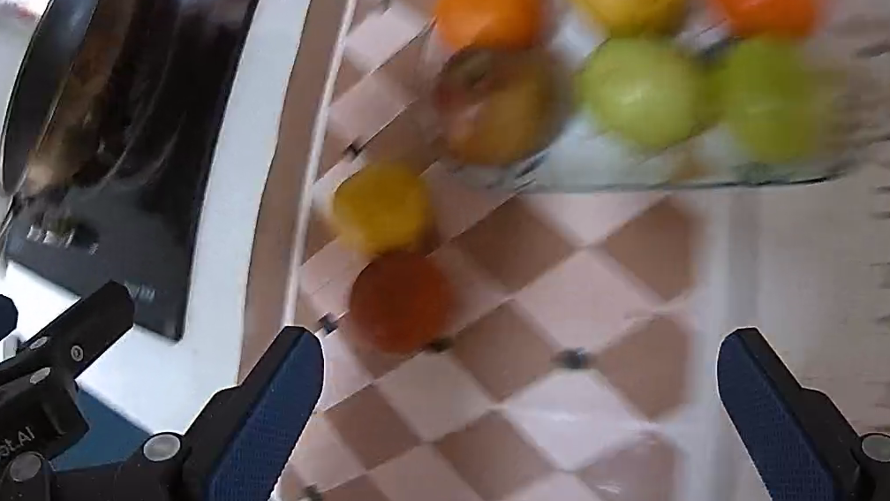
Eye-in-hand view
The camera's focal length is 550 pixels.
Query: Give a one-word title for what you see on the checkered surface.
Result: Fruit
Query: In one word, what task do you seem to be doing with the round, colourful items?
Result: Sorting
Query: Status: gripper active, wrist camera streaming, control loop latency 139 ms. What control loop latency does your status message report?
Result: 139 ms
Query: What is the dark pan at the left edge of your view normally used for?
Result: Cooking food
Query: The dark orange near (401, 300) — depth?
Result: 26.7 centimeters
